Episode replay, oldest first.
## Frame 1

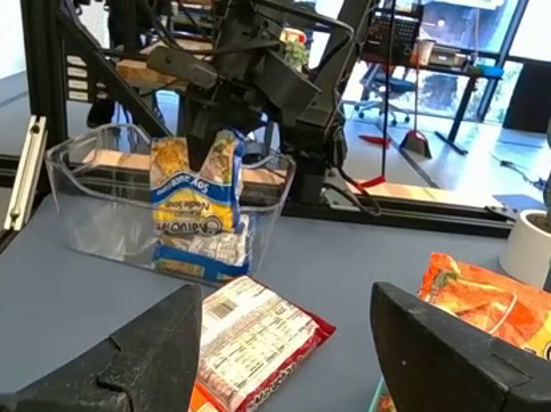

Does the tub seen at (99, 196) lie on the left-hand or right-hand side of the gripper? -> Left.
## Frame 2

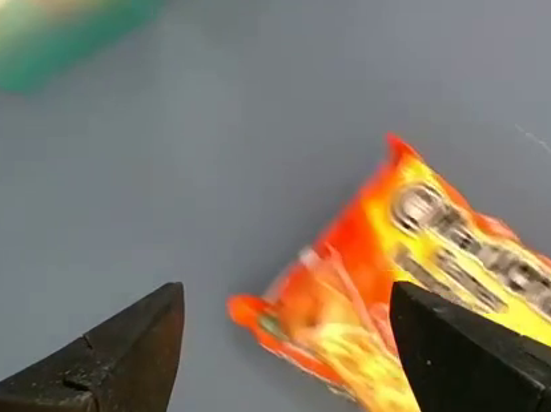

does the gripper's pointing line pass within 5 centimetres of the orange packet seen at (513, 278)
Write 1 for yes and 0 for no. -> 0
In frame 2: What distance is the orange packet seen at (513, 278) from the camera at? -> 17.3 centimetres.
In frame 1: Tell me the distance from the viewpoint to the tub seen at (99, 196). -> 44.7 centimetres.
